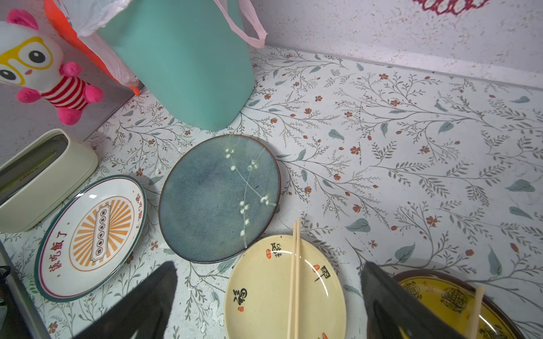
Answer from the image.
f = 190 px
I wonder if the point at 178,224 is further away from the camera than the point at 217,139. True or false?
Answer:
false
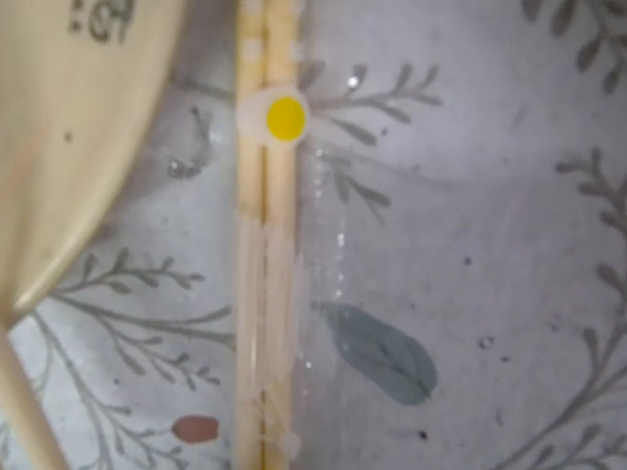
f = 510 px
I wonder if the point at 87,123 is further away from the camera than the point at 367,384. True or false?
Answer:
false
